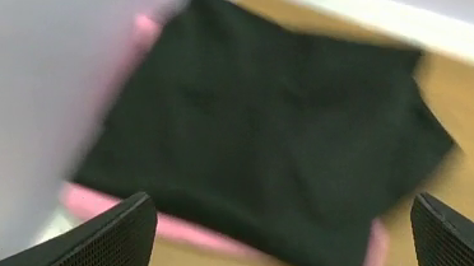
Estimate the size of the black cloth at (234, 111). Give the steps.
True size ≈ 26.9 cm
Opposite edges: (135, 72), (418, 184)
Size in the image = √((418 - 135)² + (184 - 72)²) = 304 px
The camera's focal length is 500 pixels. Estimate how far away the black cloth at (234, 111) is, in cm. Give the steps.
Depth = focal length · true size / size in the image = 500 · 26.9 / 304 = 44.2 cm
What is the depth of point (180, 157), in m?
0.411
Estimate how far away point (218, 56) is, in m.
0.456
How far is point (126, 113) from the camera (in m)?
0.432
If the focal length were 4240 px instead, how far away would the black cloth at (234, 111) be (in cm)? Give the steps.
Depth = focal length · true size / size in the image = 4240 · 26.9 / 304 = 375.2 cm
